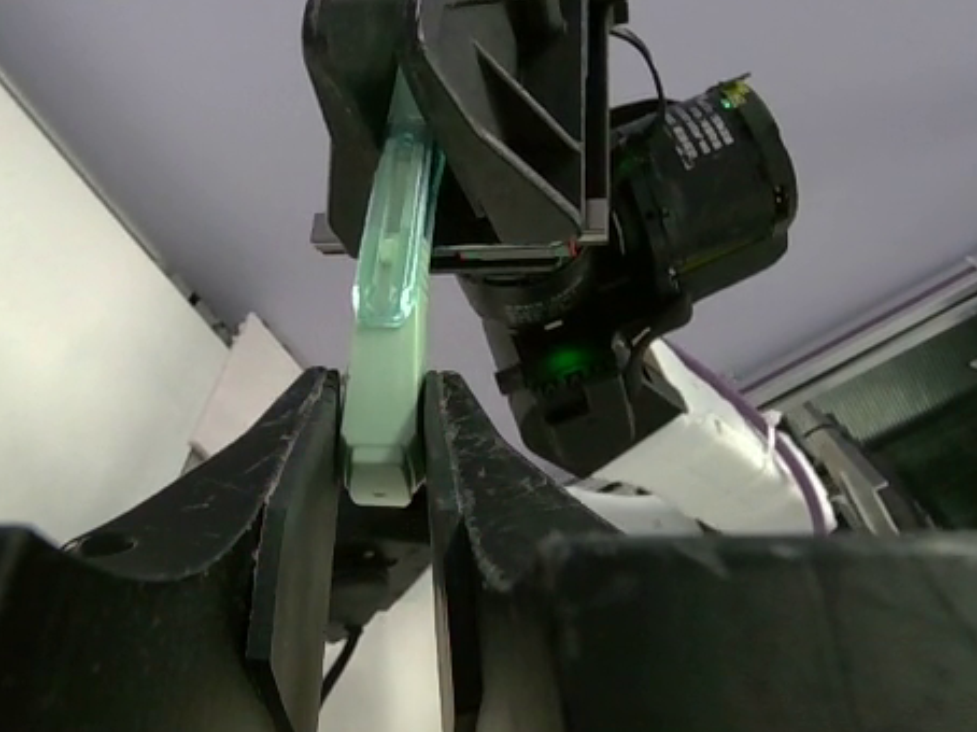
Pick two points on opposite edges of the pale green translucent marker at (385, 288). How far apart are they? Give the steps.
Actual size ≈ 1.3 cm
Endpoints: (353, 286), (426, 292)
Size in pixels = √((426 − 353)² + (292 − 286)²) = 73 px
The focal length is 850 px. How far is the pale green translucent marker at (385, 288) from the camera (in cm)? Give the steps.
Depth = focal length × actual size ÷ size in pixels = 850 × 1.3 ÷ 73 = 15.1 cm
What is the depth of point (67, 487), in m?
0.428
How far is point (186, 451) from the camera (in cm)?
53.5
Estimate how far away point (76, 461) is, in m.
0.445
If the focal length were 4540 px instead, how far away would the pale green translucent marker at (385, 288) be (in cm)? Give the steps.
Depth = focal length × actual size ÷ size in pixels = 4540 × 1.3 ÷ 73 = 80.8 cm
